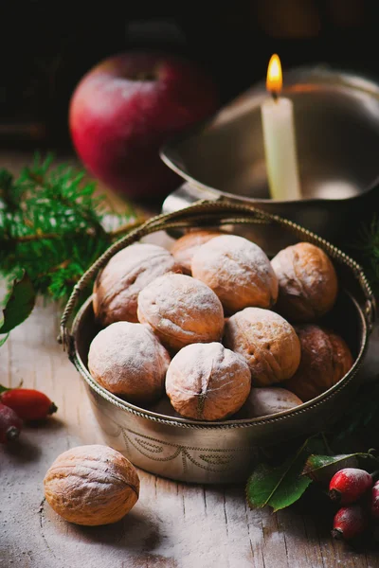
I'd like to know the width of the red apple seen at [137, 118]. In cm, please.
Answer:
Something like 9.1 cm.
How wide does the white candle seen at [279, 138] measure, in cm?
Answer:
Best guess: 1.7 cm.
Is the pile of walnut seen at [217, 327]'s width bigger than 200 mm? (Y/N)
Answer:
N
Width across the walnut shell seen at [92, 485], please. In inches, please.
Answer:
About 1.6 in.
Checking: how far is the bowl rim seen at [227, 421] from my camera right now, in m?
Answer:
That's 0.470 m.
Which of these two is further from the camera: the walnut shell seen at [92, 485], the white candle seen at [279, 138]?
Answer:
The white candle is the more distant one.
